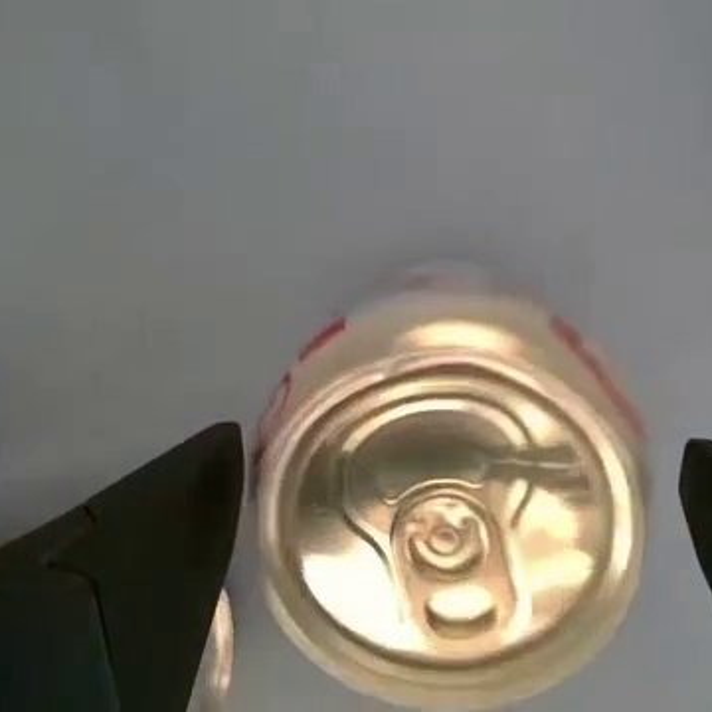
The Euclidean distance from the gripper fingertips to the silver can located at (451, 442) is 15 millimetres.
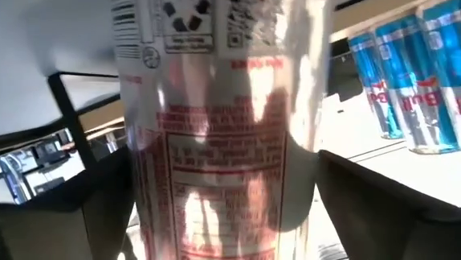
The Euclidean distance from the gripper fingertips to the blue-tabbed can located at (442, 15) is 192 millimetres.
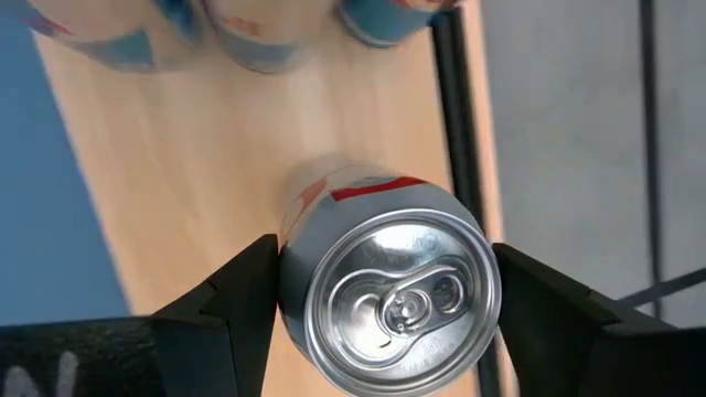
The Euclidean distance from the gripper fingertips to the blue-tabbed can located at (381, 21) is 108 millimetres.
